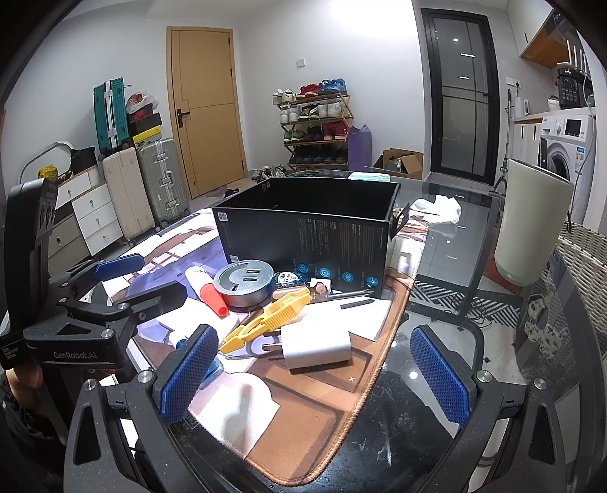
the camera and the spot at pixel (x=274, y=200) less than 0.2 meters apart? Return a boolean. false
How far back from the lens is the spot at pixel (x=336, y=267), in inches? Estimated at 7.9 inches.
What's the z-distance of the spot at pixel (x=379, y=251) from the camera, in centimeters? The spot at pixel (x=379, y=251) sits about 17.5 centimeters away.
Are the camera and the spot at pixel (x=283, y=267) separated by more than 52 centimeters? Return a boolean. false
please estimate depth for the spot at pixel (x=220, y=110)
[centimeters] Depth: 214.3 centimeters.
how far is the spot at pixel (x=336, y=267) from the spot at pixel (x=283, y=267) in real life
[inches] About 2.2 inches apart.
